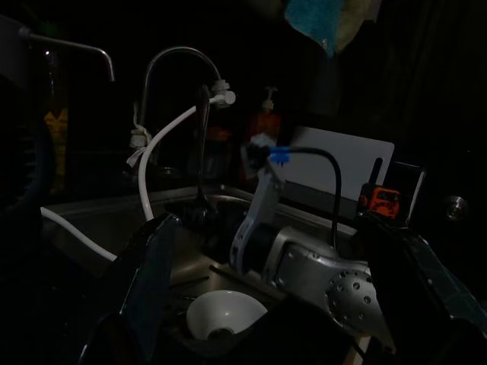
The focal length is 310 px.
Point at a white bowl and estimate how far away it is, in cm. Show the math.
Location: (218, 309)
Edge pixels: (187, 319), (261, 305)
Size in pixels = √((261 − 187)² + (319 − 305)²) = 75 px
Actual size ≈ 14.5 cm
Depth = focal length × actual size ÷ size in pixels = 310 × 14.5 ÷ 75 = 59.9 cm
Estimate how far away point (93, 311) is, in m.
0.064
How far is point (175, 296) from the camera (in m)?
0.658
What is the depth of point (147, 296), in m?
0.077
